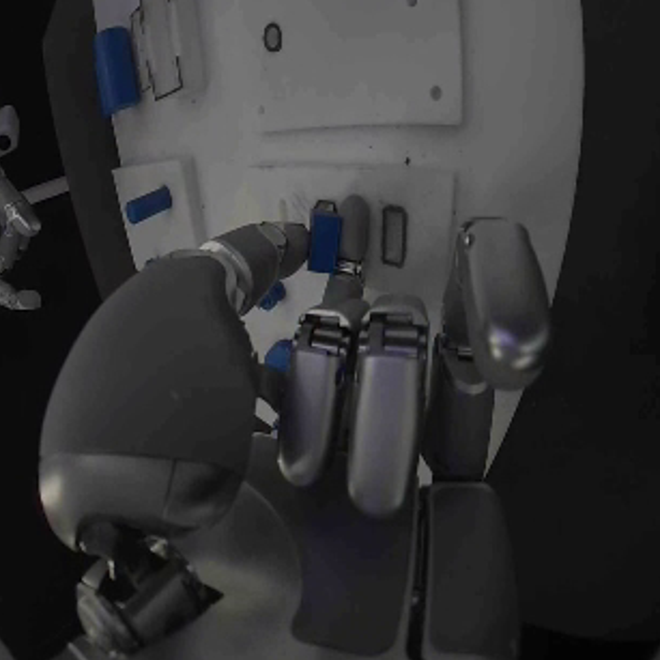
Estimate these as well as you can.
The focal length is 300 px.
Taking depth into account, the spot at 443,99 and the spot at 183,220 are 19 centimetres apart.
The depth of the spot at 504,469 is 17 centimetres.
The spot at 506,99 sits 9 centimetres from the camera.
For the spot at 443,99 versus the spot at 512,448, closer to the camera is the spot at 443,99.
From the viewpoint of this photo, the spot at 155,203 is 19 centimetres away.
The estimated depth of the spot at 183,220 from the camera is 20 centimetres.
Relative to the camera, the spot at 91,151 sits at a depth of 29 centimetres.
